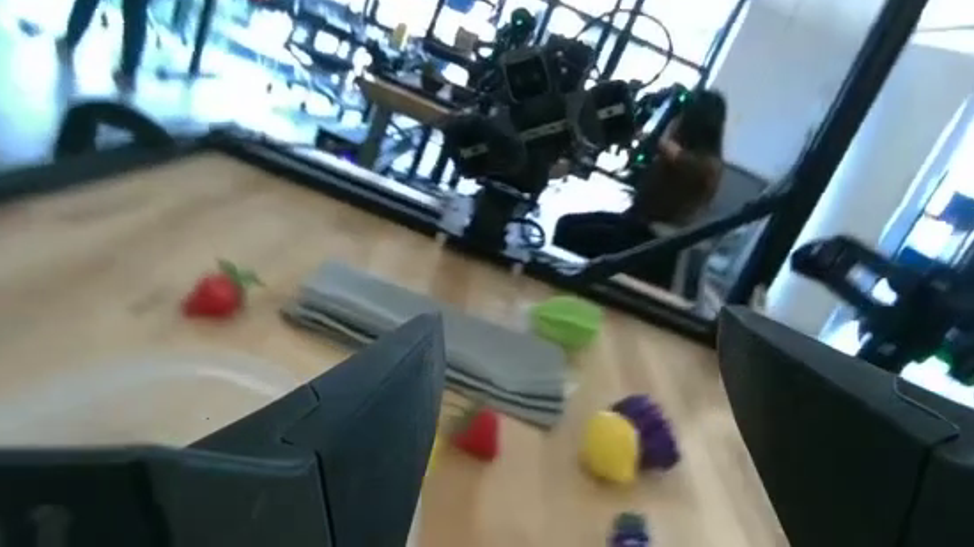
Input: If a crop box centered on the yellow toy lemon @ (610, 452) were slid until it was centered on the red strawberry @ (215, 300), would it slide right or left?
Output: left
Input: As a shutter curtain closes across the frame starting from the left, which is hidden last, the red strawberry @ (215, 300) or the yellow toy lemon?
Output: the yellow toy lemon
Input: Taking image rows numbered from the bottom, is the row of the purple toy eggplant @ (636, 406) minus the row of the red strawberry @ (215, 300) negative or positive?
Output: negative
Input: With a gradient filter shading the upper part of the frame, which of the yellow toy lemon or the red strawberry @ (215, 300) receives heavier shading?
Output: the red strawberry
